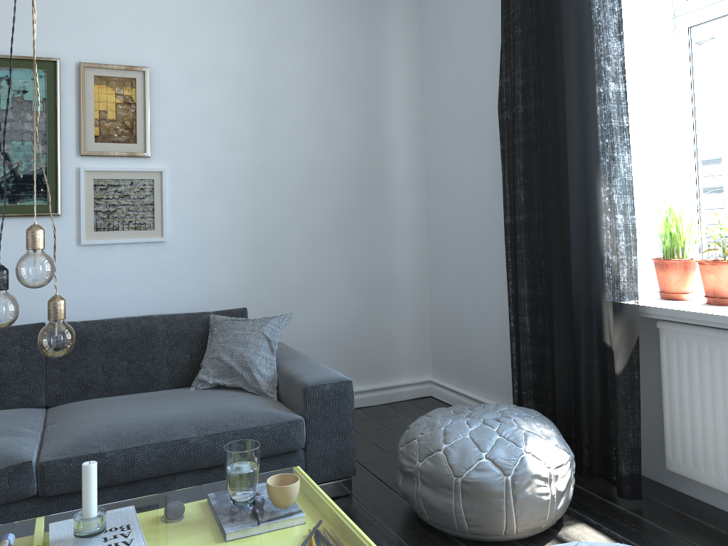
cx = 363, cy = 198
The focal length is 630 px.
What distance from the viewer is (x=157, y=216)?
11.3 ft

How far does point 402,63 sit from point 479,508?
110 inches

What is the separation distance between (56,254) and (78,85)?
89 centimetres

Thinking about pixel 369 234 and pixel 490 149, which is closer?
pixel 490 149

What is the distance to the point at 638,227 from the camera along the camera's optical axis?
2.84 metres

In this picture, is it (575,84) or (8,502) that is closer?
(8,502)

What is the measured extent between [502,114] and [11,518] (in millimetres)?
2657

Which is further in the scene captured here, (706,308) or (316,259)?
(316,259)

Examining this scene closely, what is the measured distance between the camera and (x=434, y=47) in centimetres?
405

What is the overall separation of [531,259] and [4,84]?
276 centimetres

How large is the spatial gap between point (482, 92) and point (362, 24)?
968 mm

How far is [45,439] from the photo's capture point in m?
2.36

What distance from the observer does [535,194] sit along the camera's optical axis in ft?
9.74

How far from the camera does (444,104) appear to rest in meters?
3.95

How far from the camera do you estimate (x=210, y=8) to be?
3625 mm

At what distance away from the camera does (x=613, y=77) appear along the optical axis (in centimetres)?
254

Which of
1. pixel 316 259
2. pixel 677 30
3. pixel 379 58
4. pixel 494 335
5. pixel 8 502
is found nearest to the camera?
pixel 8 502

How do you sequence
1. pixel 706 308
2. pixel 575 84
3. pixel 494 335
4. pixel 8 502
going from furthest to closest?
pixel 494 335 → pixel 575 84 → pixel 706 308 → pixel 8 502

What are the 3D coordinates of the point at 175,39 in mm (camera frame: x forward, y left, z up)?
(3534, 1061, 897)

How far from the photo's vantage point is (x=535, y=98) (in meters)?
2.96

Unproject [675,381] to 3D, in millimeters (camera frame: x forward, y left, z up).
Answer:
(2473, -1229, -723)

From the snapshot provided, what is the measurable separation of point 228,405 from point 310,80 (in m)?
2.04

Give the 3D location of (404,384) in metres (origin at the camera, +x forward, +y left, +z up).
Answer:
(4.00, -0.26, -1.19)
